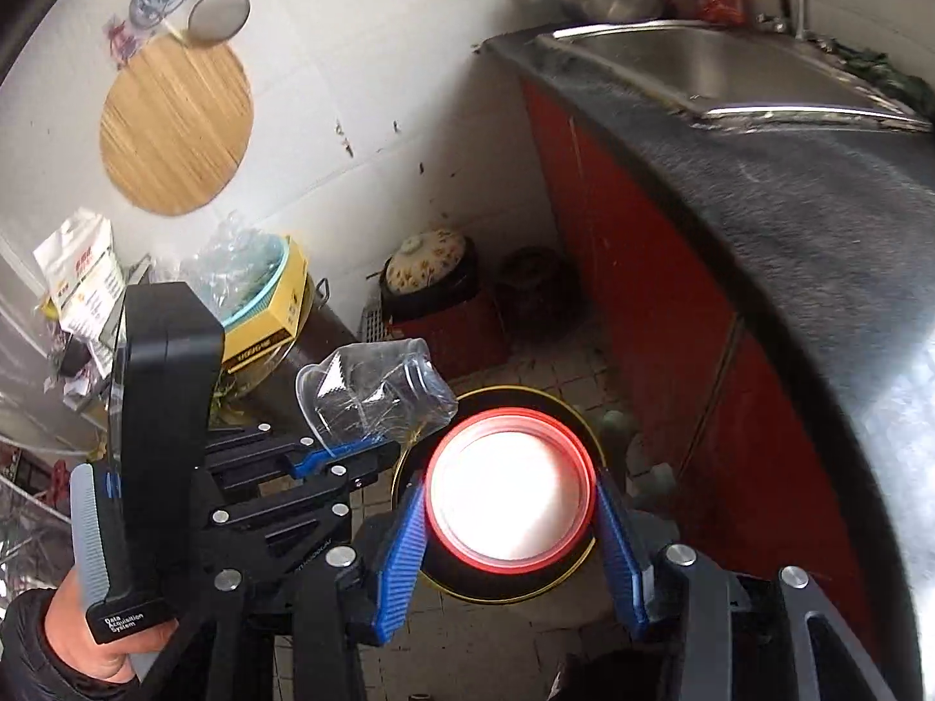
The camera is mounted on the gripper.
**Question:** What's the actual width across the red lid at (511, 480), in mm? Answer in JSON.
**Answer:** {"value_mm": 50}

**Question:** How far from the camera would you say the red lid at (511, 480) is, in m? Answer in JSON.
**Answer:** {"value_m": 0.122}

